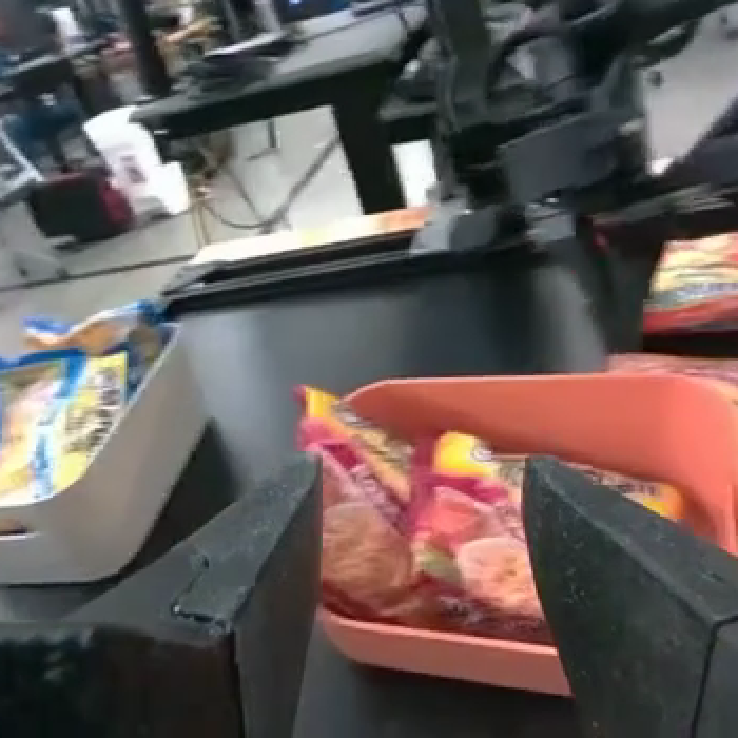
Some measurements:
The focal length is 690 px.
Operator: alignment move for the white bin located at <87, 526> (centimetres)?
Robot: left 17.9, down 18.0
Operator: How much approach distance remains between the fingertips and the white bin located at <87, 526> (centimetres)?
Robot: 26.1
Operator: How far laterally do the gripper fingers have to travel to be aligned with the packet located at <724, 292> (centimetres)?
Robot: right 22.8
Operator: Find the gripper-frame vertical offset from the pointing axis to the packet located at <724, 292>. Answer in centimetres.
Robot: down 5.3
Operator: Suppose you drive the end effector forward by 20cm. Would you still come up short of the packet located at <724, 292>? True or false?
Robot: true
